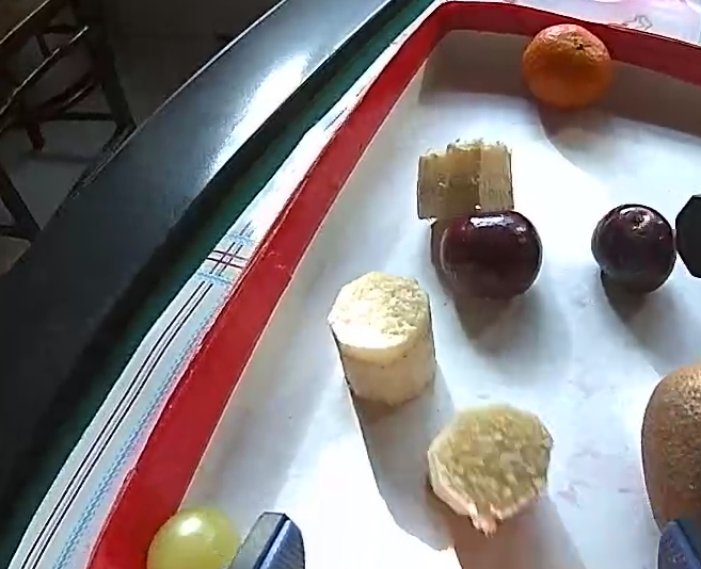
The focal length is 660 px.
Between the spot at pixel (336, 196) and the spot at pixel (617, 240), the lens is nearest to the spot at pixel (617, 240).
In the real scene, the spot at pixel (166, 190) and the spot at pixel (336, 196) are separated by 7.1cm, point to point.
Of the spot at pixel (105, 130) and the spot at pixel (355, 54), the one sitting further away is the spot at pixel (105, 130).
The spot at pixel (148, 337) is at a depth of 20.9cm.
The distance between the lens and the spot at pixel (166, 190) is 24.5cm.
